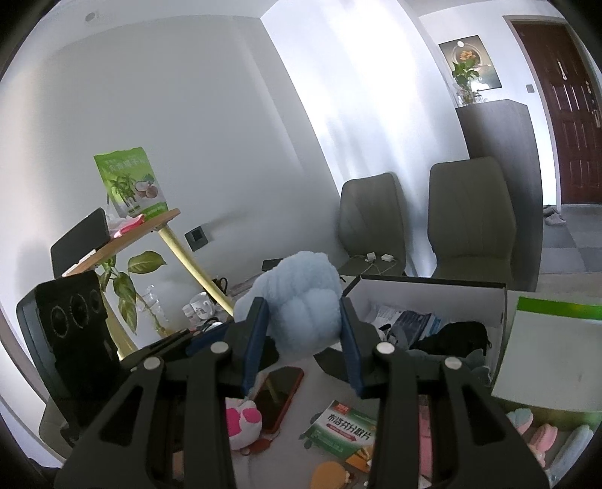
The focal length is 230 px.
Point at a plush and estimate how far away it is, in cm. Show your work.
Position in the image: (301, 293)
Edges: (268, 270), (324, 349)
Apparent span = √((324 − 268)² + (349 − 270)²) = 97 px
Physical span ≈ 5.3 cm
Depth = focal length × physical span / apparent span = 230 × 5.3 / 97 = 12.6 cm
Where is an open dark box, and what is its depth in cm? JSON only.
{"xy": [432, 282], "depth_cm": 37.4}
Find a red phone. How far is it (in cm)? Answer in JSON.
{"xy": [278, 394], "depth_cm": 38.8}
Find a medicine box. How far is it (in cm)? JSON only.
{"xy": [342, 429], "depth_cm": 26.5}
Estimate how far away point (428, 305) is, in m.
0.397
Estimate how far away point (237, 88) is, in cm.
98.5
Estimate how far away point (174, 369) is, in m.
0.065
